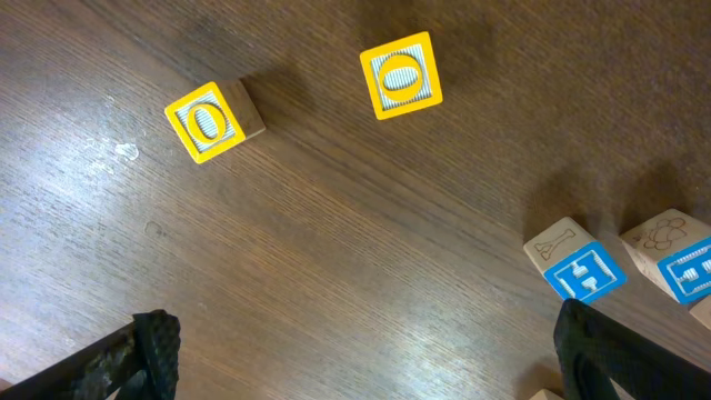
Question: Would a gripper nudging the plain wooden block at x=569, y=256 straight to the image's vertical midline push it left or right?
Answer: Left

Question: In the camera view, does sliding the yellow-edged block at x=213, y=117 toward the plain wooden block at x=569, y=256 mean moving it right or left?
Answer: Right

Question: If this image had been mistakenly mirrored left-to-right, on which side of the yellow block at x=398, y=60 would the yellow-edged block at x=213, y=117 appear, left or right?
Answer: Right

